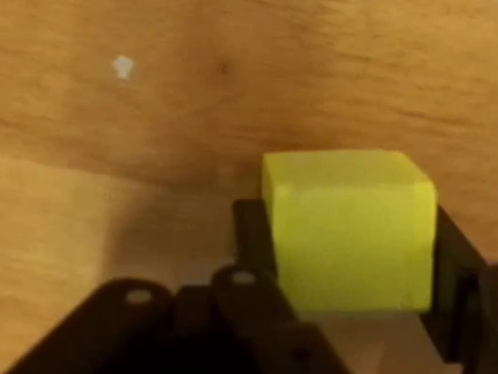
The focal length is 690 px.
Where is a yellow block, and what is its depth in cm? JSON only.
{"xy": [352, 238], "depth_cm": 14.6}
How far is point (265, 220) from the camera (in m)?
0.152
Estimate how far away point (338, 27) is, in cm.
17.9
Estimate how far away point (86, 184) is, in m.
0.186
